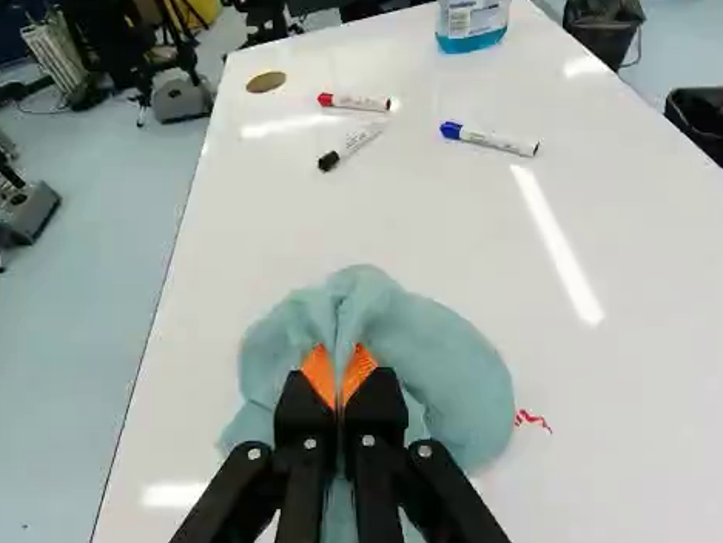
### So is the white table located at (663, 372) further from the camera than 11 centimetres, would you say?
yes

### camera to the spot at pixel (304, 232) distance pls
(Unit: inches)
Its depth is about 16.0 inches.

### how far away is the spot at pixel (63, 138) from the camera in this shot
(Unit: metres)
Somewhere near 2.516 metres.

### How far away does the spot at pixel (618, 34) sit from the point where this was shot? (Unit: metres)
Estimated at 1.536 metres.

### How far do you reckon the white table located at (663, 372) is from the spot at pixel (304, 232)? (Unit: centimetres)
About 33.1 centimetres, straight-line.

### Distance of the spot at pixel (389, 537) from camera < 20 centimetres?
yes

